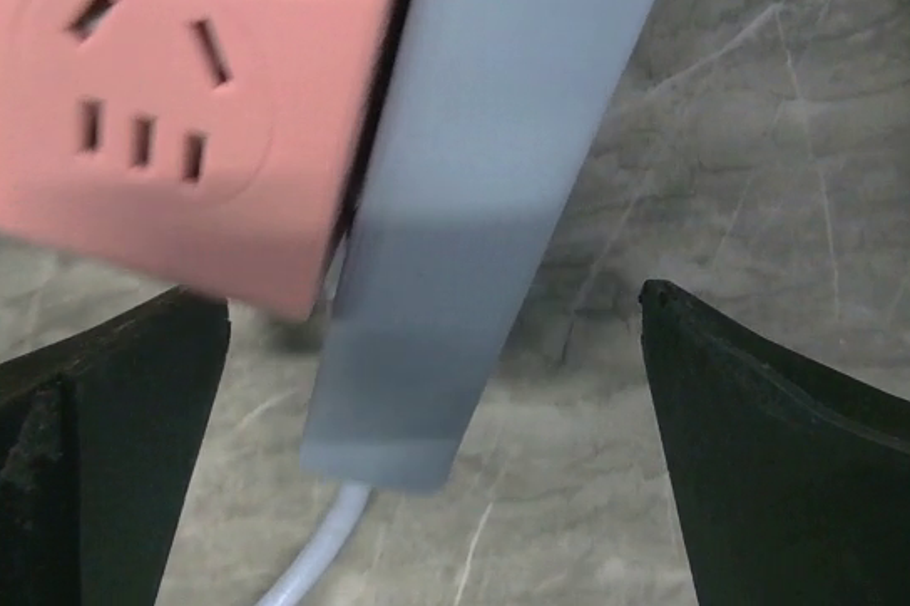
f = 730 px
Q1. If I exchange the positions of the pink socket cube located at column 124, row 20 and the blue-grey strip, which way does the blue-grey strip travel in this photo, left or right?
A1. left

Q2. Would moving the gripper rightward in the image take it from the pink socket cube located at column 124, row 20 toward the blue-grey strip?
A2. yes

